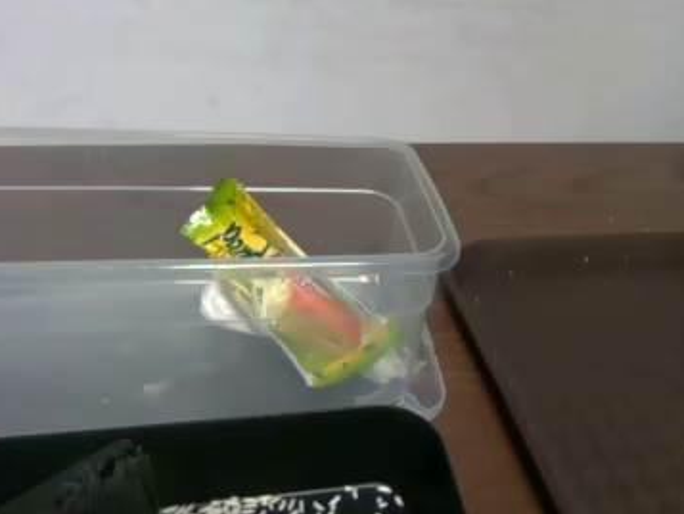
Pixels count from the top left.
Measured from the camera, the closer of the point at (188, 217) and the point at (75, 27) is the point at (188, 217).
Between the point at (307, 102) and the point at (4, 300), the one that comes first in depth is the point at (4, 300).
Seen from the camera, the point at (41, 294) lies at a depth of 25.3 cm.
The point at (112, 373) and the point at (650, 296) are 34.3 cm apart.
In this photo, of the point at (112, 373) and the point at (650, 296), the one closer to the camera is the point at (112, 373).
The distance from the point at (307, 102) to the point at (41, 294) is 38.1 cm.
